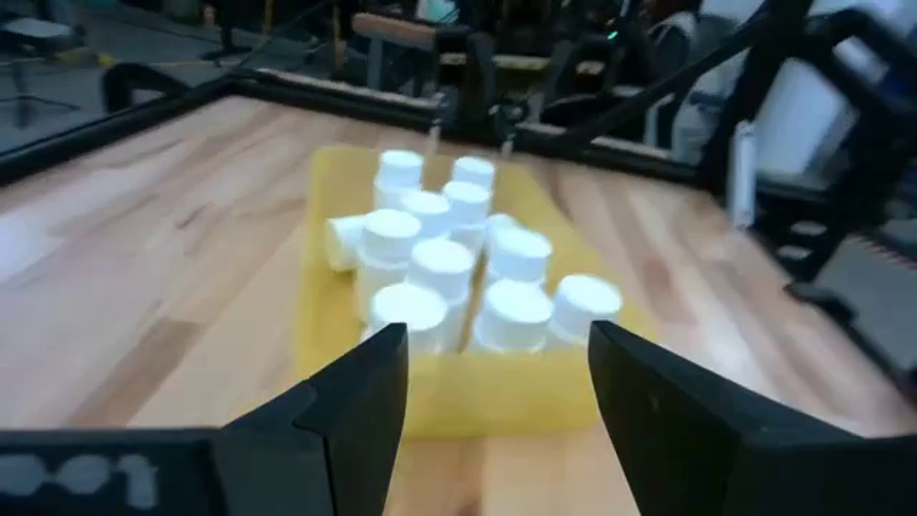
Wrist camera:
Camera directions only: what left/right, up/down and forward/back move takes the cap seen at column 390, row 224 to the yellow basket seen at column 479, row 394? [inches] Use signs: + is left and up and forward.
(-2.1, -3.5, -2.2)
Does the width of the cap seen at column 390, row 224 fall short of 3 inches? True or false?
True
